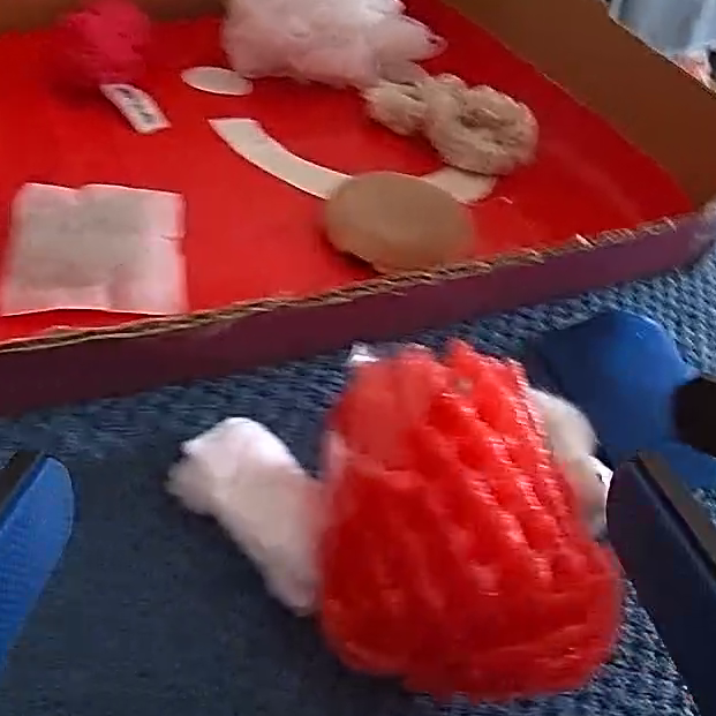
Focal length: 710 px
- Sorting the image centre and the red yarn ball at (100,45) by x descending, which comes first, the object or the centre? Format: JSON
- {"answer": "the centre"}
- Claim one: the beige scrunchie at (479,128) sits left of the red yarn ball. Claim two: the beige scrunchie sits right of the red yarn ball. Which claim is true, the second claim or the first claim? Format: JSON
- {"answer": "the second claim"}
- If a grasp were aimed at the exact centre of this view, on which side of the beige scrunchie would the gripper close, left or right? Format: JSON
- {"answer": "left"}
